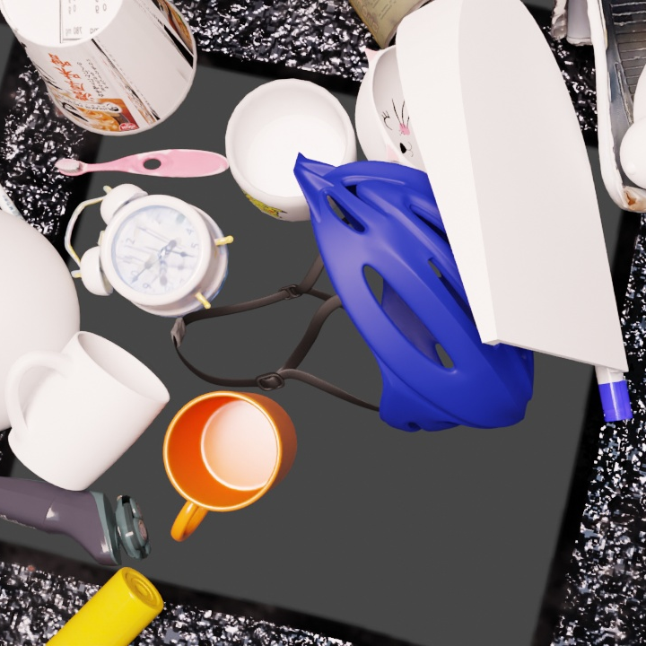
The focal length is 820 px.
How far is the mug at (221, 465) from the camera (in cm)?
57.6
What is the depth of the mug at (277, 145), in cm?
60.9
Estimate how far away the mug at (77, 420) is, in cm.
57.9
